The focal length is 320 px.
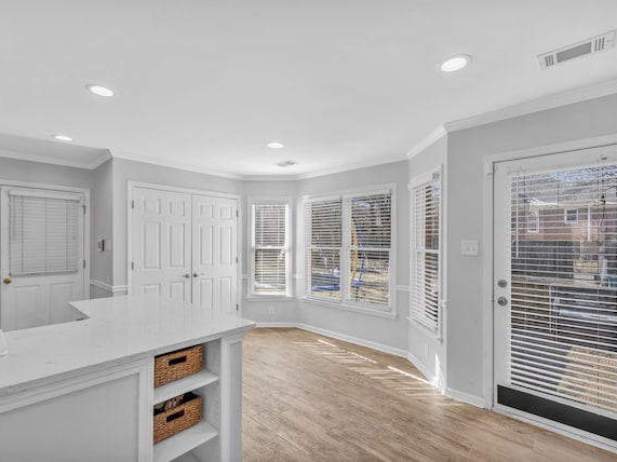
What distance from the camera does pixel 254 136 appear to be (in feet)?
10.6

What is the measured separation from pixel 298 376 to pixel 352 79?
111 inches

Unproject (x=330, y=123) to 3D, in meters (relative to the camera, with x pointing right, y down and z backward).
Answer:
(0.19, -0.96, -2.89)

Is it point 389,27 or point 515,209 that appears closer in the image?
point 389,27

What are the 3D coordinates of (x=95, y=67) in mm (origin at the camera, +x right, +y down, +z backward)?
(-1289, -990, -1897)

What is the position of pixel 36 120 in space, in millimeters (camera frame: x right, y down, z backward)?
(-2389, -971, -2728)

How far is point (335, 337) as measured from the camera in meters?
4.68

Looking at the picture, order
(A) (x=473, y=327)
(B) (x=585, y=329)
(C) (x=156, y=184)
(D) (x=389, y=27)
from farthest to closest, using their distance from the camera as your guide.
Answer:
(C) (x=156, y=184) > (A) (x=473, y=327) > (B) (x=585, y=329) > (D) (x=389, y=27)

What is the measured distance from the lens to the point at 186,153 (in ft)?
12.8

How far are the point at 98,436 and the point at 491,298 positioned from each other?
2.79 meters

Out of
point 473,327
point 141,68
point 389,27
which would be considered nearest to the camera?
point 389,27

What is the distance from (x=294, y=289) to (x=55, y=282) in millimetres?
3266

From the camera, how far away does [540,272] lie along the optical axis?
8.30 ft

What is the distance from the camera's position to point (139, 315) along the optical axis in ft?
6.79

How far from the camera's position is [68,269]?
13.5 ft

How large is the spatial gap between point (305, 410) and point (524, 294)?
1.98 metres

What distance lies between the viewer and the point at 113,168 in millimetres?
3740

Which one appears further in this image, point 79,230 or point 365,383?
point 79,230

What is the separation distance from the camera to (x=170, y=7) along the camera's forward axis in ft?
4.63

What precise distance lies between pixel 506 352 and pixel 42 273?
5.12 meters

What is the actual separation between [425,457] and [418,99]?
2.47m

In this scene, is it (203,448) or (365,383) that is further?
(365,383)

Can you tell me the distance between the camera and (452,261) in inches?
116
